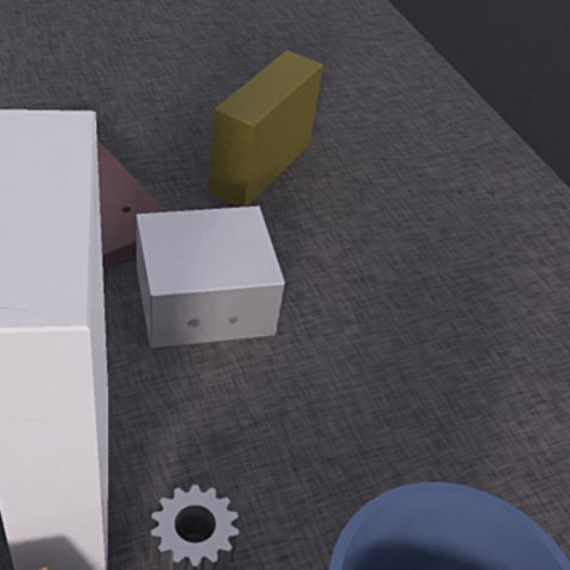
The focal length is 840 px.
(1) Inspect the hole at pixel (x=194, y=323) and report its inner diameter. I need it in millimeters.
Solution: 6
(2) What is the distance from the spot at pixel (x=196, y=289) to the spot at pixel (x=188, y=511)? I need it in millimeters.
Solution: 100
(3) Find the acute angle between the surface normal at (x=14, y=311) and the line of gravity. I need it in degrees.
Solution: 0
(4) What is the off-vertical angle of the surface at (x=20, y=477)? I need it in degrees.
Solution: 0
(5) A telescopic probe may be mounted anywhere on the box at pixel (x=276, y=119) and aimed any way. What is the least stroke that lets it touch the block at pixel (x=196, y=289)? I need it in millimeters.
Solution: 38
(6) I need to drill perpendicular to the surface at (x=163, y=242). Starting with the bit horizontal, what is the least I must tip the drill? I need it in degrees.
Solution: 90
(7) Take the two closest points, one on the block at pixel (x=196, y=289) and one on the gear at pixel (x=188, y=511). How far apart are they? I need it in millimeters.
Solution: 86
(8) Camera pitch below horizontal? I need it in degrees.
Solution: 45
